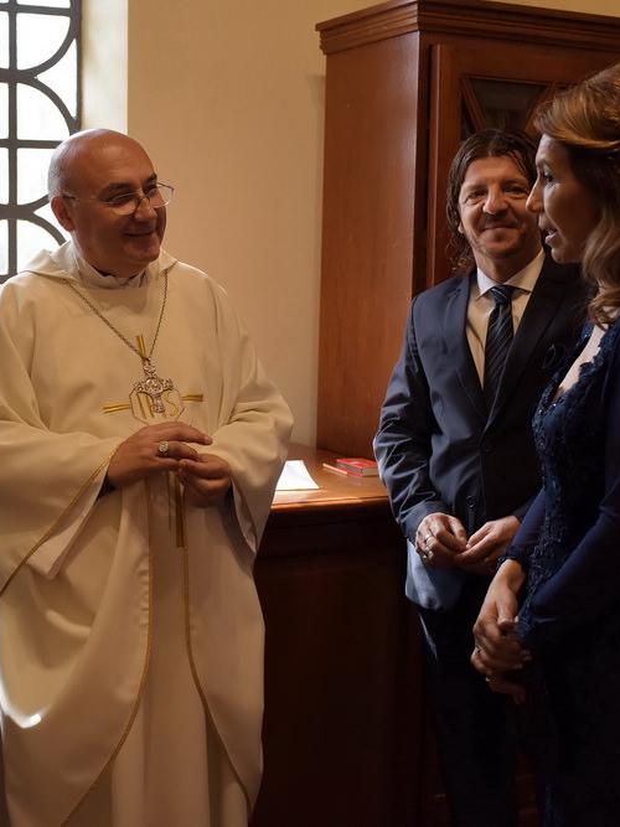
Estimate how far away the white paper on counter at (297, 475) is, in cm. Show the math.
Opposite edges: (276, 486), (318, 486)
Real size ~ 12.7 cm
Apparent size = 318 - 276 = 42 px
Focal length ~ 1210 px
Distance = focal length * real size / apparent size = 1210 * 12.7 / 42 = 365.9 cm
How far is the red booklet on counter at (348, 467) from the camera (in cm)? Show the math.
Opposite edges: (325, 463), (378, 471)
Real size ~ 17.0 cm
Apparent size = sqrt((378 - 325)**2 + (471 - 463)**2) = 54 px
Distance = focal length * real size / apparent size = 1210 * 17.0 / 54 = 380.9 cm
